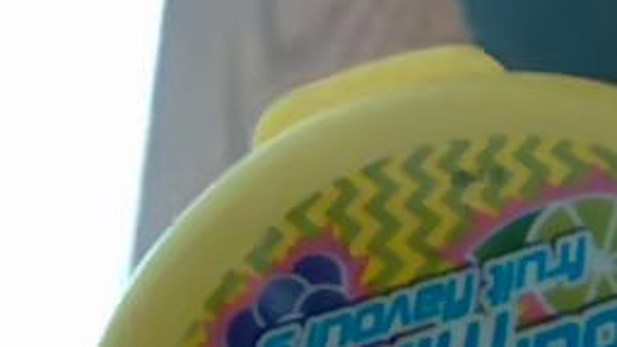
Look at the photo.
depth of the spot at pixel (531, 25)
It's 26.3 cm away.
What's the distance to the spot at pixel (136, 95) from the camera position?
Depth: 54.9 cm.
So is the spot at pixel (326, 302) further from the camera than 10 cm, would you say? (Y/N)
N
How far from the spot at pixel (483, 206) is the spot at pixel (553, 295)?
1.0 cm
